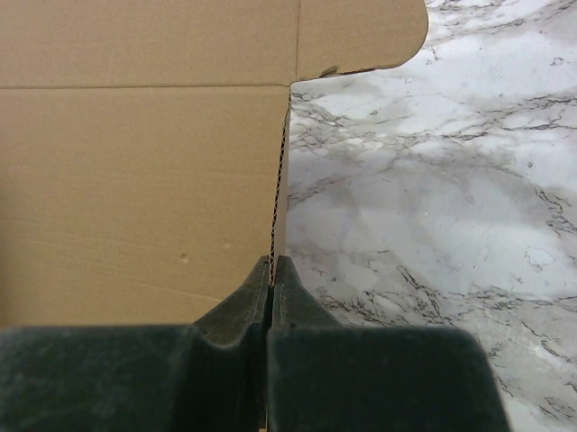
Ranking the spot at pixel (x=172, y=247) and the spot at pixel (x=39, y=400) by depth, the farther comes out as the spot at pixel (x=172, y=247).
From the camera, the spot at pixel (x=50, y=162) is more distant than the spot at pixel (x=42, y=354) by 6 inches.
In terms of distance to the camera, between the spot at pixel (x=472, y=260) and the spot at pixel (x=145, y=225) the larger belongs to the spot at pixel (x=472, y=260).
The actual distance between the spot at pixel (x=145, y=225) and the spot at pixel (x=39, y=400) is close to 6 inches.
